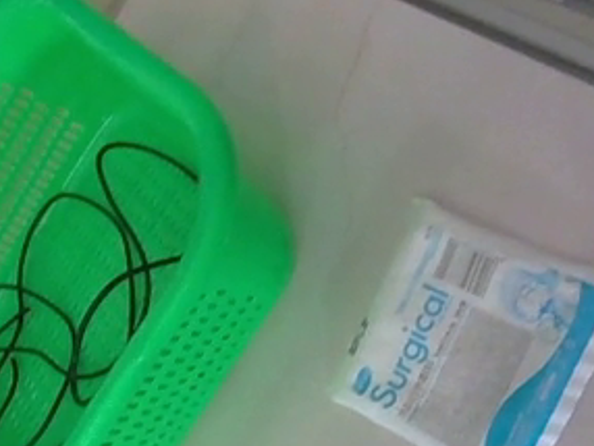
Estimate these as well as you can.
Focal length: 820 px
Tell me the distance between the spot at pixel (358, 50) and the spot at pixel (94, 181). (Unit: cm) ~19.5 cm
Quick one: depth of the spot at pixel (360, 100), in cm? ~41.4 cm
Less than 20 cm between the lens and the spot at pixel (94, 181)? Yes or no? no
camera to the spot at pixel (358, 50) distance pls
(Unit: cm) ~42.5 cm
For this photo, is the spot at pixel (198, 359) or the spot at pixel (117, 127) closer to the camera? the spot at pixel (198, 359)
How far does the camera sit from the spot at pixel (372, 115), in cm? ~40.6 cm
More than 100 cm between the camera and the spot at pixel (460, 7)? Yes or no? no
